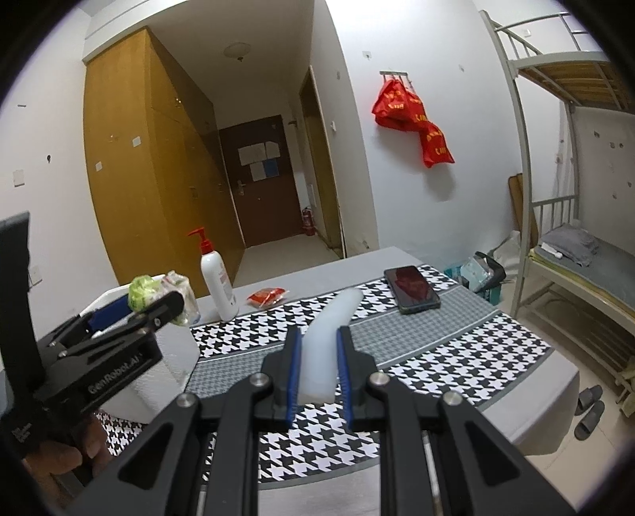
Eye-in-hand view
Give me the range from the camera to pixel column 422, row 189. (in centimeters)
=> 141.9
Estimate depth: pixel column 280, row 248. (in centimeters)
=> 360.5
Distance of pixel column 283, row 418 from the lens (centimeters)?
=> 6.1
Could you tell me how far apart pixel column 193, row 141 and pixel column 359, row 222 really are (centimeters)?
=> 187.6
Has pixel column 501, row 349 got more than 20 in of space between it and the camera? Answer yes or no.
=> No
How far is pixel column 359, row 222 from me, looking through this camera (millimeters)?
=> 1777
